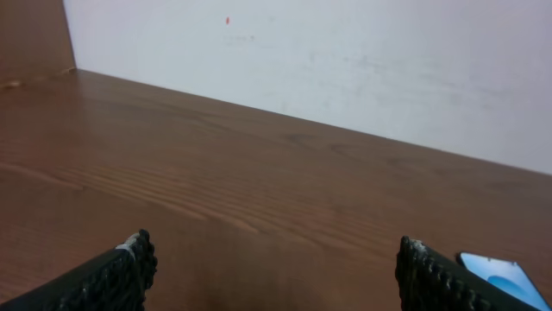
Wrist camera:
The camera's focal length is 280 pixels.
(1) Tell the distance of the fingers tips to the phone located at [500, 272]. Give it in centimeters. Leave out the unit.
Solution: 35.7
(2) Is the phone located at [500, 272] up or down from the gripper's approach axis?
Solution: down
